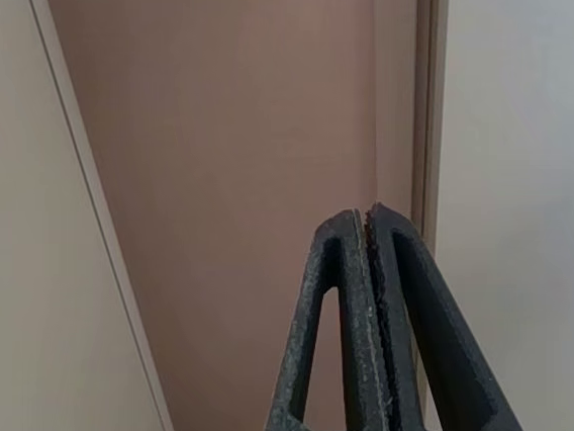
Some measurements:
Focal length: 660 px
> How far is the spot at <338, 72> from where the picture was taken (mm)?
It's about 588 millimeters away.
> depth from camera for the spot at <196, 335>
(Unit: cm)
77 centimeters.
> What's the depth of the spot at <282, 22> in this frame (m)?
Somewhere near 0.57 meters.
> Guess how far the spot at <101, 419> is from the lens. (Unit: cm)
The spot at <101, 419> sits about 48 centimeters away.
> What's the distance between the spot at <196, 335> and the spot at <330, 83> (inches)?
Roughly 14 inches.
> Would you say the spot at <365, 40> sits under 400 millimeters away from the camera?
no
